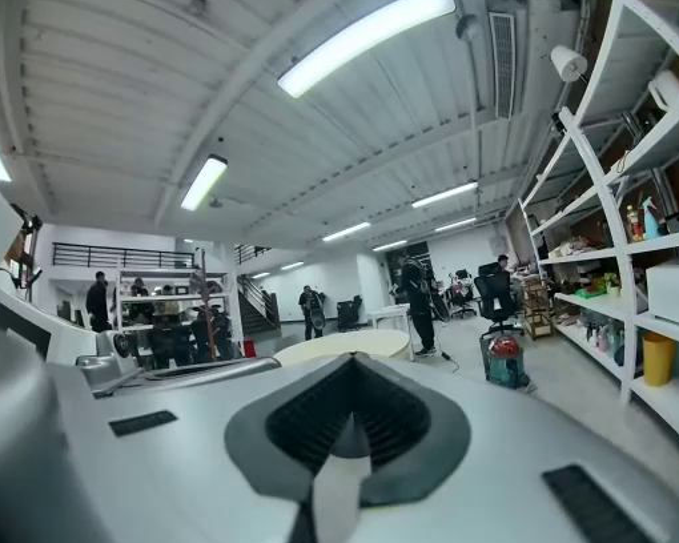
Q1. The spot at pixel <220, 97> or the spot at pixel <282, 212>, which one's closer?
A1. The spot at pixel <220, 97> is in front.

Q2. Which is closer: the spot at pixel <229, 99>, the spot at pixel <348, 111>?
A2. The spot at pixel <229, 99>, by the look of it.

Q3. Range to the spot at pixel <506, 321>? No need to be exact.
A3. The spot at pixel <506, 321> sits about 2.7 m away.

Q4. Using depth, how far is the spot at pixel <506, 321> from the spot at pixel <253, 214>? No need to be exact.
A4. The distance is about 4.9 m.

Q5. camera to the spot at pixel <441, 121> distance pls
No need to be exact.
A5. Roughly 1.8 m from the viewpoint.

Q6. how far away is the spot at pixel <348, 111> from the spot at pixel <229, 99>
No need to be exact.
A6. That's roughly 1.1 m.

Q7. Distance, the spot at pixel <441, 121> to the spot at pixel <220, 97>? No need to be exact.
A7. roughly 2.3 m

